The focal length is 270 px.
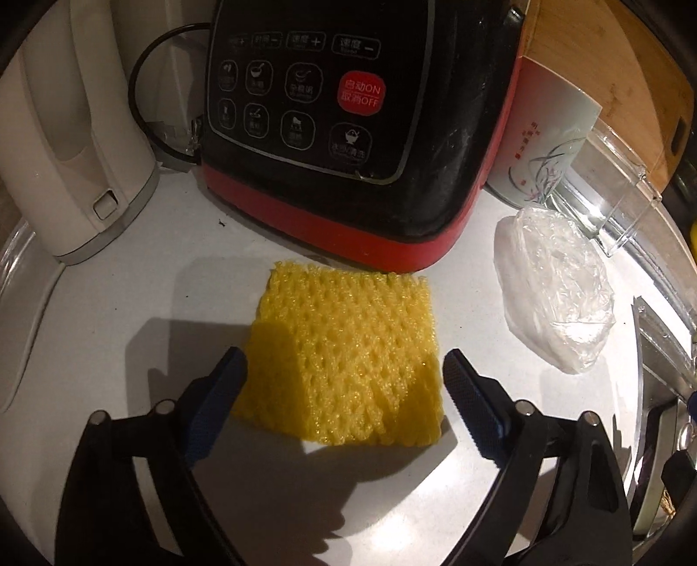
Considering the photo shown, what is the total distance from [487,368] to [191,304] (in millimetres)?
176

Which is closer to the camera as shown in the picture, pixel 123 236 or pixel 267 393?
pixel 267 393

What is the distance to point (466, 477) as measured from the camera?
10.1cm

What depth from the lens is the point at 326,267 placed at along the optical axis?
16.0 cm

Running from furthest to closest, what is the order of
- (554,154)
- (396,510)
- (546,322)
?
1. (554,154)
2. (546,322)
3. (396,510)

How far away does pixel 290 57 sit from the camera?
81 millimetres

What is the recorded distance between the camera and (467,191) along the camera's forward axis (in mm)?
113

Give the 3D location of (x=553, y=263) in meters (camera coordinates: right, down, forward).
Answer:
(0.144, -0.014, 0.143)

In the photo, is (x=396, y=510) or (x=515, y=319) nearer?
(x=396, y=510)

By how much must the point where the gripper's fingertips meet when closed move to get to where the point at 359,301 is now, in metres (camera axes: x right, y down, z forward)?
(0.008, -0.026, 0.003)

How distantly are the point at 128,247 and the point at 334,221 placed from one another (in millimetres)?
163

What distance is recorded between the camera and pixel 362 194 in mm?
115

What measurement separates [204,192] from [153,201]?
0.168 ft

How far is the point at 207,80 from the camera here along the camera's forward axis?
0.107 meters

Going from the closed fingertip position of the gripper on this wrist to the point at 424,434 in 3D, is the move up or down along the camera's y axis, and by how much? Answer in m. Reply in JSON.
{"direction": "down", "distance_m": 0.036}

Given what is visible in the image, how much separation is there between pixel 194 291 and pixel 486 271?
19.1 centimetres

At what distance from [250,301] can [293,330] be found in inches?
1.35

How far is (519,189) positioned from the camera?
0.635 ft

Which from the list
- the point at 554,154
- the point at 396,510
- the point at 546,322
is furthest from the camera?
the point at 554,154

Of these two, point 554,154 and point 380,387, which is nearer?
point 380,387

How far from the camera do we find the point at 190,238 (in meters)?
0.164

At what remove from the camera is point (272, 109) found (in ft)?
0.335

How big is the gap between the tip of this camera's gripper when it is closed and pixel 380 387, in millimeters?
27

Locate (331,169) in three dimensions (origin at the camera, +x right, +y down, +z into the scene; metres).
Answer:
(-0.005, -0.051, 0.112)

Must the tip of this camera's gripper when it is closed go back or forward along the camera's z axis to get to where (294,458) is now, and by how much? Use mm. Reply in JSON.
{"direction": "back", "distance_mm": 26}

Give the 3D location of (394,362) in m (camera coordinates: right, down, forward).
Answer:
(0.023, 0.036, 0.119)

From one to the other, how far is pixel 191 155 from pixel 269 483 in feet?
0.824
